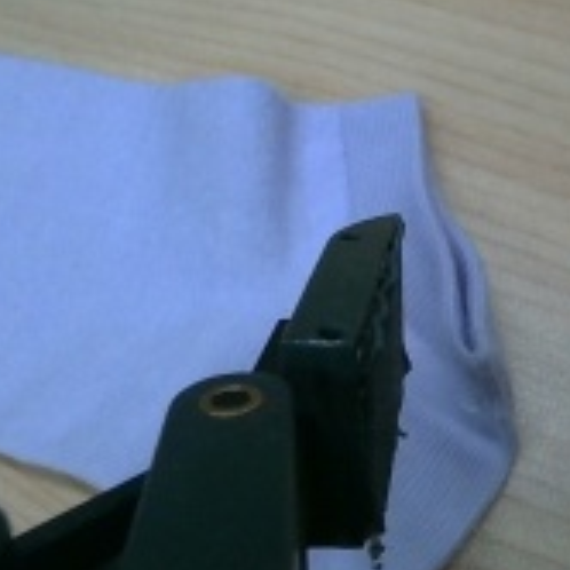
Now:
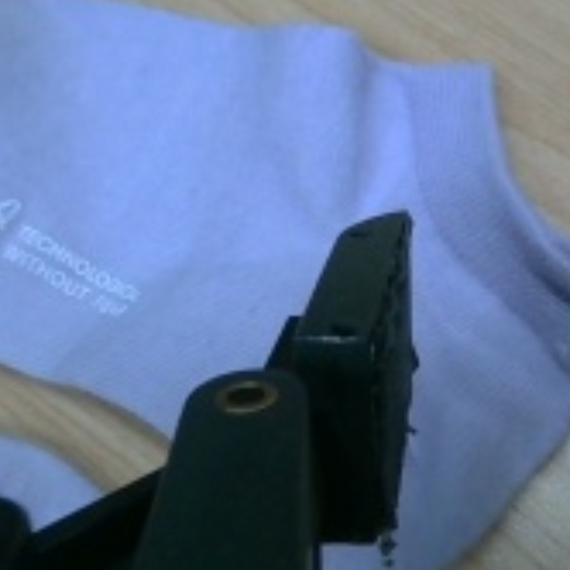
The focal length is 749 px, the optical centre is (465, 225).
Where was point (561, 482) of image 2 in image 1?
out of view
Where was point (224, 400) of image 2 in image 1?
on the gripper
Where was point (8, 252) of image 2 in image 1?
out of view
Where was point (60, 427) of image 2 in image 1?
out of view
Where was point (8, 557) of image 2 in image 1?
on the gripper
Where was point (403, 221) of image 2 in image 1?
on the gripper
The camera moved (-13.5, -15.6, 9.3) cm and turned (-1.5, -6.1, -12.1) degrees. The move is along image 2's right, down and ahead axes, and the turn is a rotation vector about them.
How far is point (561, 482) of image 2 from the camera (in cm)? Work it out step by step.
Match in image 1: out of view, so can't triangulate
Depth by eye ≈ 12.0 cm
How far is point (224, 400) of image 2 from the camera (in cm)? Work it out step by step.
Match in image 1: it moves with the camera, so can't triangulate
Depth by eye ≈ 6.8 cm
